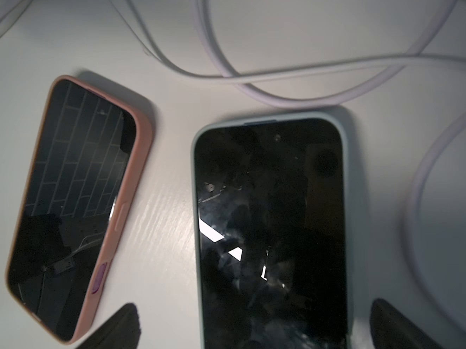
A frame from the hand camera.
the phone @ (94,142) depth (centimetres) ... 14
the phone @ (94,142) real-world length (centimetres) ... 15
